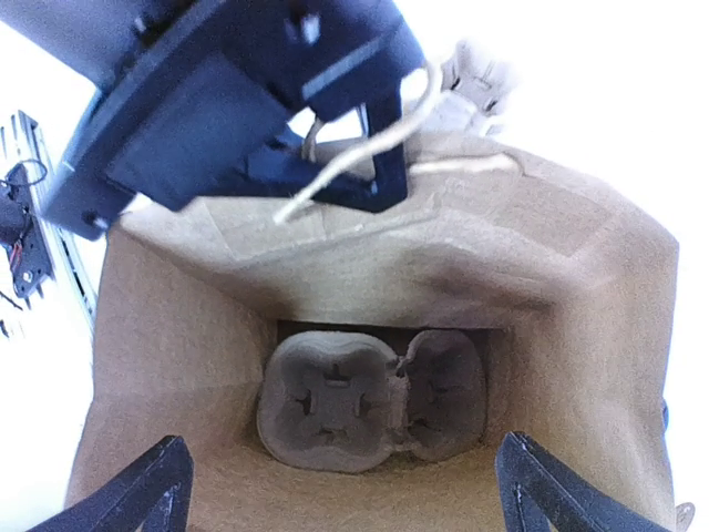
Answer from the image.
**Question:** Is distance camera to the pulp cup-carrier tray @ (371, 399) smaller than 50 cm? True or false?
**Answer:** True.

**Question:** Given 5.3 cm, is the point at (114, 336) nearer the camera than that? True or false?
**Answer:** False.

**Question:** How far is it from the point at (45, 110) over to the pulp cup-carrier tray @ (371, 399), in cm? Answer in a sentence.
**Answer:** The distance from the point at (45, 110) to the pulp cup-carrier tray @ (371, 399) is 62.7 cm.

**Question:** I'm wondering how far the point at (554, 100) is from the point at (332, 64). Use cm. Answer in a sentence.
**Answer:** Taking depth into account, the point at (332, 64) and the point at (554, 100) are 45.9 cm apart.

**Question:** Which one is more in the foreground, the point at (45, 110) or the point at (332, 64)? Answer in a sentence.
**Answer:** Between the point at (45, 110) and the point at (332, 64), the one closer to the camera is the point at (332, 64).

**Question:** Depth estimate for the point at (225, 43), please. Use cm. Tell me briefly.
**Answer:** The camera depth at the point at (225, 43) is 3.8 cm.

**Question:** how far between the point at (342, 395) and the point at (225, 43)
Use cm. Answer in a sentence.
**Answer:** The Euclidean distance from the point at (342, 395) to the point at (225, 43) measures 27.4 cm.

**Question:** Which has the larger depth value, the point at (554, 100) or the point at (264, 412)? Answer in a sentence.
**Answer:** Depth comparison of the point at (554, 100) and the point at (264, 412): the farther is the point at (554, 100).

